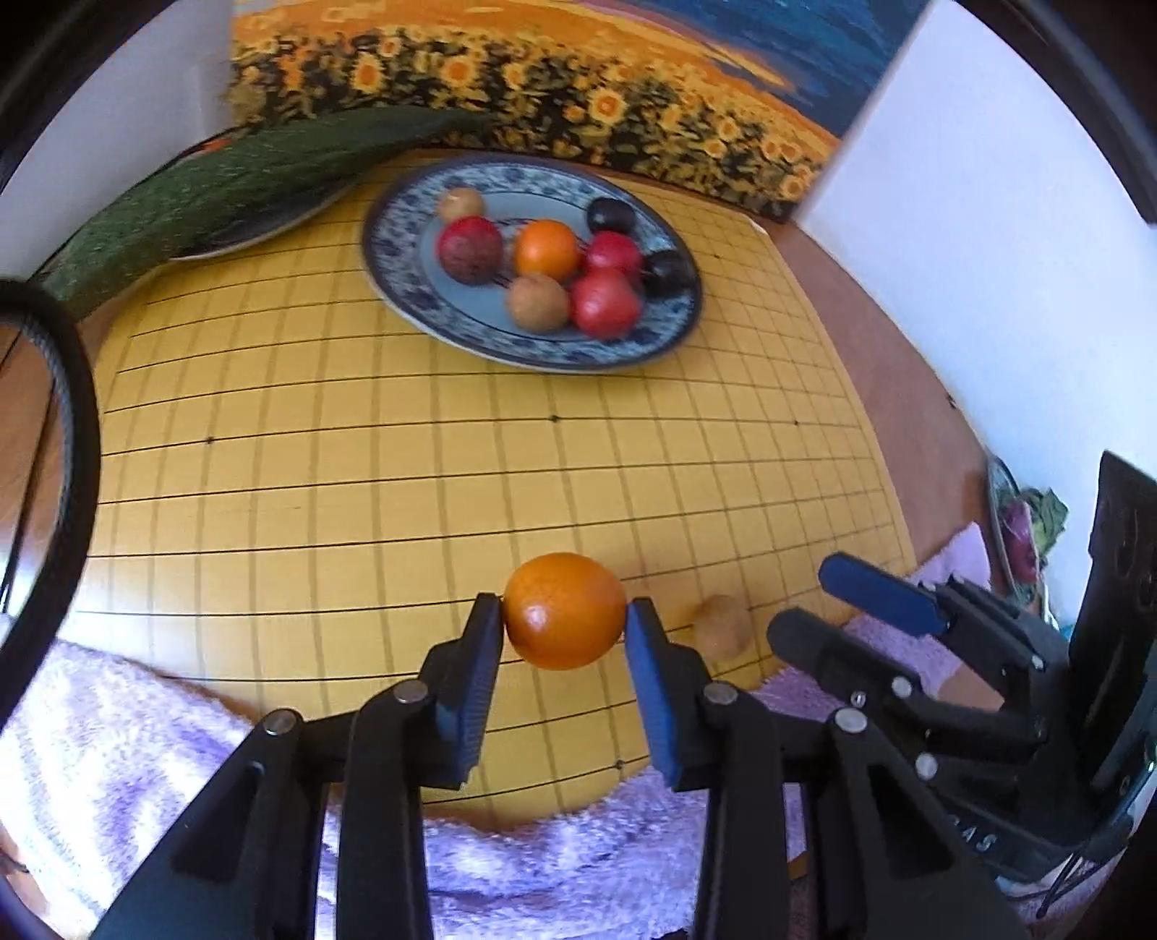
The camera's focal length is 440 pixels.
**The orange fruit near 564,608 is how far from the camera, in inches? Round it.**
4 in

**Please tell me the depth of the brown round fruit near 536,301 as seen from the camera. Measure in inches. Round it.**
7 in

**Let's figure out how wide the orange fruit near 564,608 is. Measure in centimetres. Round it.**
3 cm

